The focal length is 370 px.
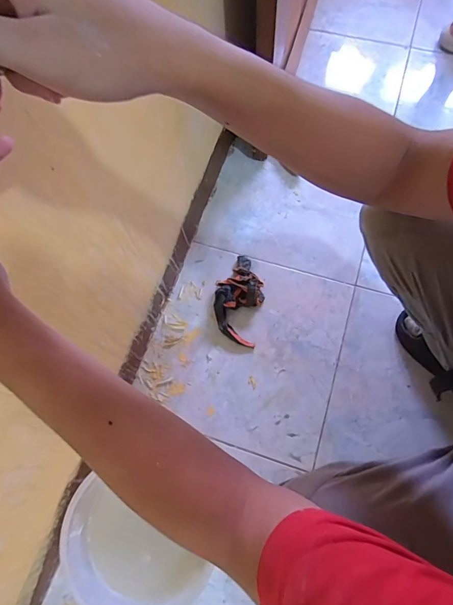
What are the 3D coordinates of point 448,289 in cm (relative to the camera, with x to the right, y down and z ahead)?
(26.7, -1.5, 44.0)

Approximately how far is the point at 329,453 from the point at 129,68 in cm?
69.2

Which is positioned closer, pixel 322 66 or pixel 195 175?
pixel 195 175

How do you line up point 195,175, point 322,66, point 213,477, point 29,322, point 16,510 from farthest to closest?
point 322,66
point 195,175
point 16,510
point 213,477
point 29,322

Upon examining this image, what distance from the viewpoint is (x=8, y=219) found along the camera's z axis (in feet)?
1.100

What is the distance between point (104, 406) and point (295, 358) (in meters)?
0.562

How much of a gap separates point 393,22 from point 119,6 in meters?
1.368

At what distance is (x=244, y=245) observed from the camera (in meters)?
0.874

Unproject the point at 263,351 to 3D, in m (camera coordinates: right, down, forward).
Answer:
(0.078, 0.102, 0.774)

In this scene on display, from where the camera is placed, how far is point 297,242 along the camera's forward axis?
0.867 m

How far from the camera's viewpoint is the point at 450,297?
0.442 metres

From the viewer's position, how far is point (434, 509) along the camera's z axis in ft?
1.105

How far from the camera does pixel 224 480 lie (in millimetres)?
286

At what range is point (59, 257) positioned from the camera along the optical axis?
42.1 centimetres

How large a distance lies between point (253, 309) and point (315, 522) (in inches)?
22.58

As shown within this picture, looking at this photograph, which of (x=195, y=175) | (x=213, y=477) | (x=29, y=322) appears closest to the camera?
(x=29, y=322)

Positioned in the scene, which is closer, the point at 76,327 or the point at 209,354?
the point at 76,327

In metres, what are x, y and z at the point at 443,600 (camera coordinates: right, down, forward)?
(0.109, 0.149, 0.184)

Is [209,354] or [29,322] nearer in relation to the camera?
[29,322]

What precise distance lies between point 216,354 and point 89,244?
38.7 centimetres

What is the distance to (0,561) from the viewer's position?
48.6 centimetres

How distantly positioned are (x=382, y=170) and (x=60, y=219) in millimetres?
325

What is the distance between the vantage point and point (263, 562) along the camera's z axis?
24.2 cm
